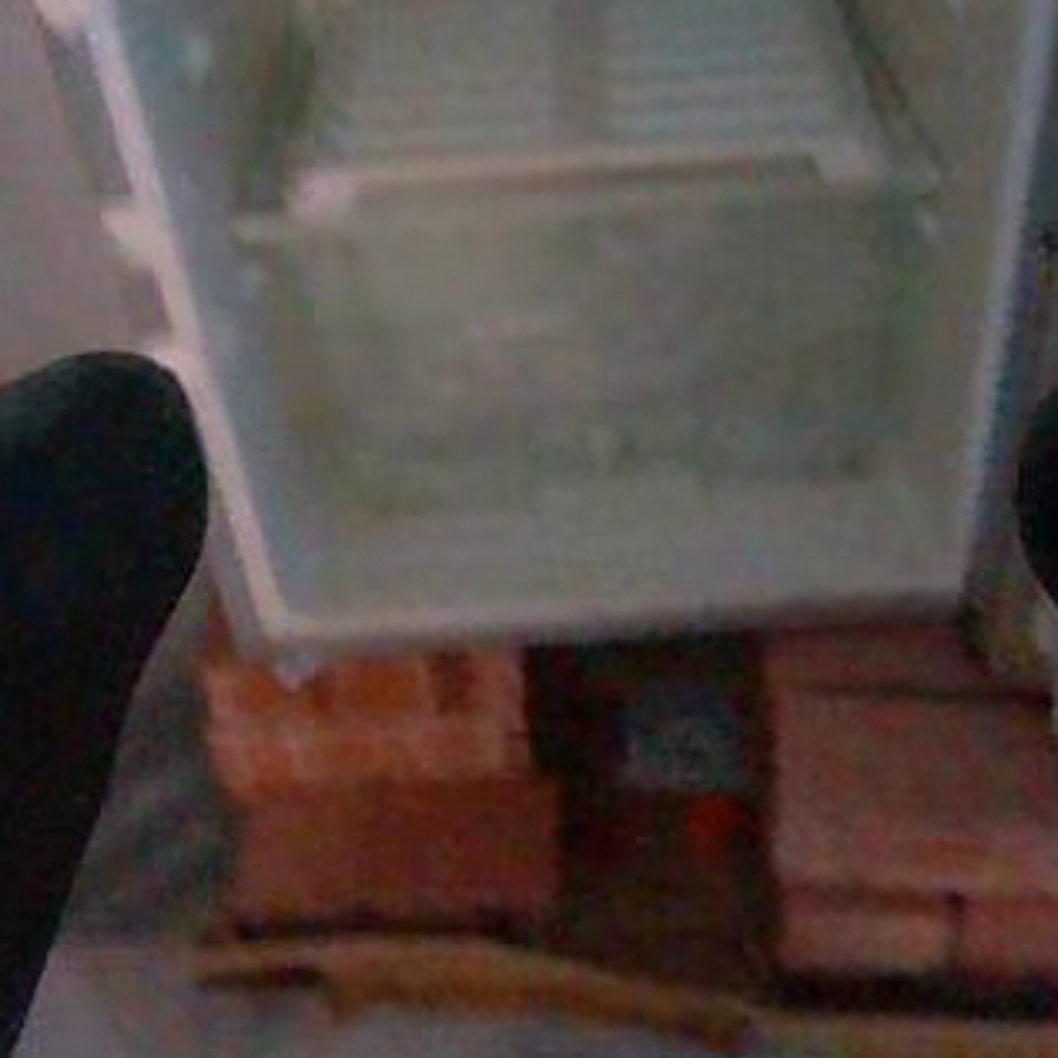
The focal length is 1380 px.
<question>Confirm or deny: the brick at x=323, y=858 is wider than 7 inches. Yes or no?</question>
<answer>No.</answer>
